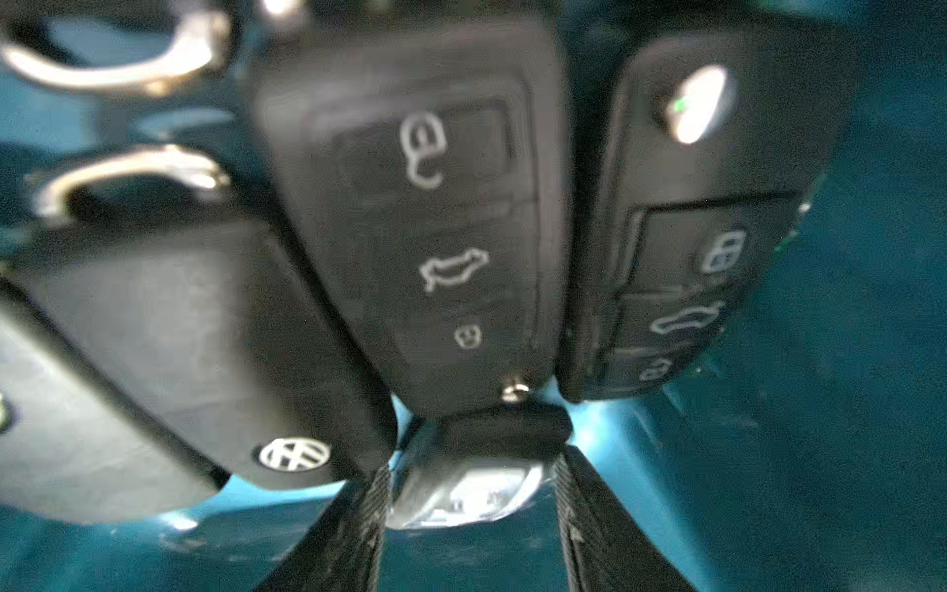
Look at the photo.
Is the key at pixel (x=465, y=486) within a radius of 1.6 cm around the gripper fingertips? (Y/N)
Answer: N
